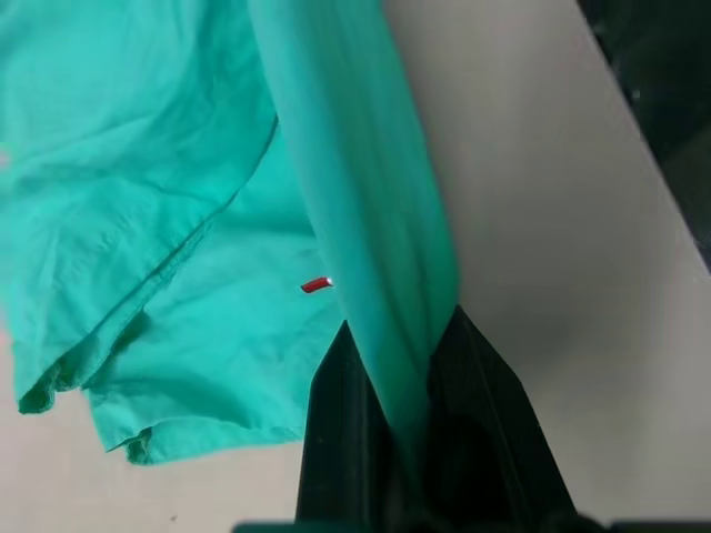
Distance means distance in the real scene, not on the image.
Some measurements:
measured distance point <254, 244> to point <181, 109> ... 5.7 centimetres
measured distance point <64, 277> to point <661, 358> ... 20.4 centimetres
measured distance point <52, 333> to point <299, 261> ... 10.5 centimetres
